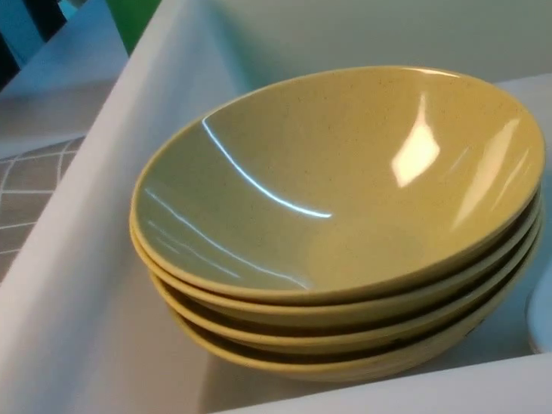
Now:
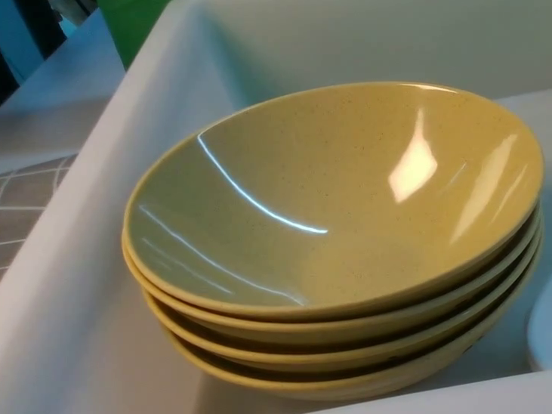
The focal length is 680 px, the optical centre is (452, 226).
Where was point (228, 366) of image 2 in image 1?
[234, 348]
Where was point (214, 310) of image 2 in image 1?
[220, 293]
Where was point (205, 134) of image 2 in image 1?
[209, 119]
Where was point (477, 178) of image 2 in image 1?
[479, 163]
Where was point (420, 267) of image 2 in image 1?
[422, 251]
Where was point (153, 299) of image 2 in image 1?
[161, 282]
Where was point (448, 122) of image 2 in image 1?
[450, 107]
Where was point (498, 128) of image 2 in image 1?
[500, 113]
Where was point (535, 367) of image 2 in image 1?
[536, 349]
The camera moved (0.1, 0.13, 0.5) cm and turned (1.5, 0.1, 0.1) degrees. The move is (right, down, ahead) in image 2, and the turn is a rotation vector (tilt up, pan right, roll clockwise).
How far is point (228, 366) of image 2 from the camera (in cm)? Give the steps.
In image 1: (234, 348)
Lens distortion: small
Without the rotation = (234, 348) rotated by (-1.5, -0.1, -0.1) degrees = (232, 367)
Parallax in x = 232 - 228 = 4 px, too small to triangulate
Depth by eye: about 30.8 cm
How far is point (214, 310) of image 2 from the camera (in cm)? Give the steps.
In image 1: (220, 293)
Lens distortion: small
Without the rotation = (220, 293) rotated by (-1.5, -0.1, -0.1) degrees = (218, 311)
Parallax in x = 218 - 214 = 4 px, too small to triangulate
Depth by eye: about 29.5 cm
